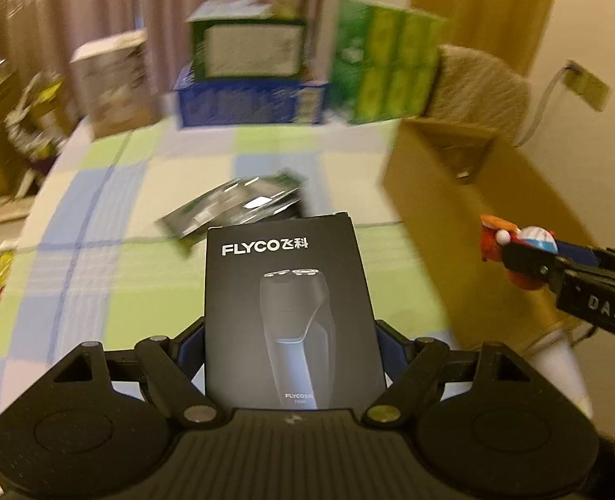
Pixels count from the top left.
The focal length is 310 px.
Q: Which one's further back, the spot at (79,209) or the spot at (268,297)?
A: The spot at (79,209).
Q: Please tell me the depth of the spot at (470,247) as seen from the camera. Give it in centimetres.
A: Approx. 29.7 cm.
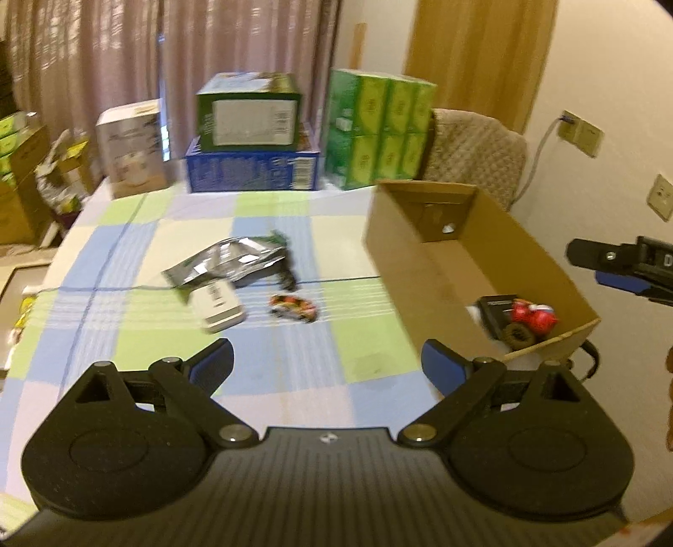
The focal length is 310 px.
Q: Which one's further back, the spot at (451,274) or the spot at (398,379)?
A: The spot at (451,274).
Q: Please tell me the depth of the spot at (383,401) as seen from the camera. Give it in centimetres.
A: Approx. 34.0 cm.
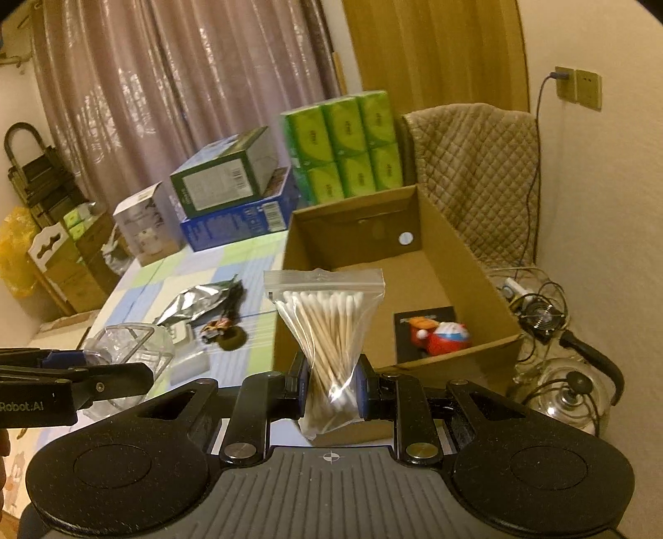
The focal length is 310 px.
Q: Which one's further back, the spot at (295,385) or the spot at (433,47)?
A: The spot at (433,47).
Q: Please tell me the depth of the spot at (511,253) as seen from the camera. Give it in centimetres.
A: Approx. 87.2 cm.
